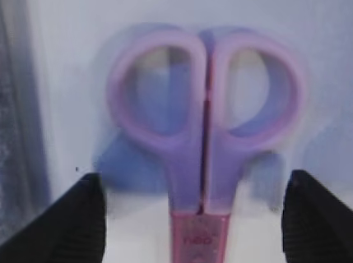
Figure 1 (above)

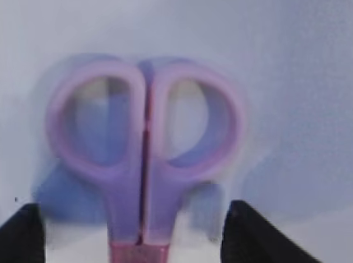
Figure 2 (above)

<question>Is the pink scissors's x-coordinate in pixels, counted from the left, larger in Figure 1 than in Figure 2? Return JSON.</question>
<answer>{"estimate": "yes"}</answer>
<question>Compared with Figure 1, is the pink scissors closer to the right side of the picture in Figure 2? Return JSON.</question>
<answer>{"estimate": "no"}</answer>
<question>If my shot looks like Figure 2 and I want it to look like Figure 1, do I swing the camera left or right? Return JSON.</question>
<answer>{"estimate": "left"}</answer>
